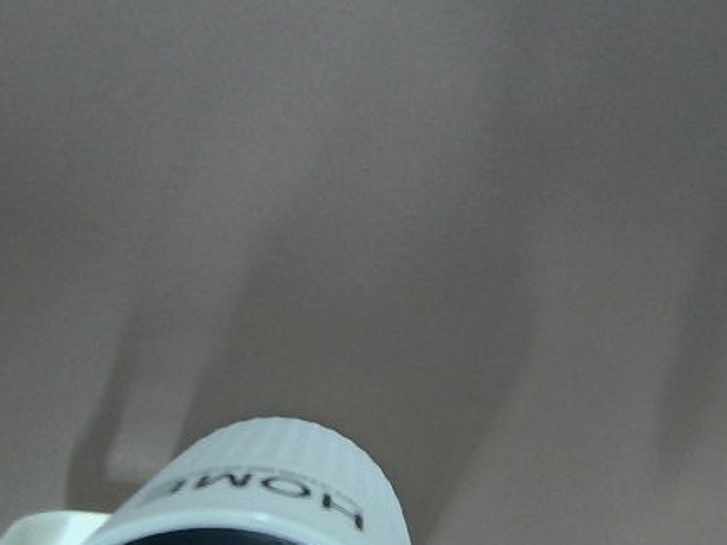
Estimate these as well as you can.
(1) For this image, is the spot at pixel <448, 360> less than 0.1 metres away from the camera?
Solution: No.
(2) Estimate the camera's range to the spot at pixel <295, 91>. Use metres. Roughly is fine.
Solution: Looks like 0.23 metres.
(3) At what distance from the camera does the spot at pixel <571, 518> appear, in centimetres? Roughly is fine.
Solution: Maybe 23 centimetres.
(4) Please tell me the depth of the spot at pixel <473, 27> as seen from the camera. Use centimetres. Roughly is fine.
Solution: Estimated at 23 centimetres.
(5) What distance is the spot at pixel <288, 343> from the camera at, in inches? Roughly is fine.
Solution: It's about 9 inches away.
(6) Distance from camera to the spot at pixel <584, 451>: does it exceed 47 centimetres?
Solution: No.
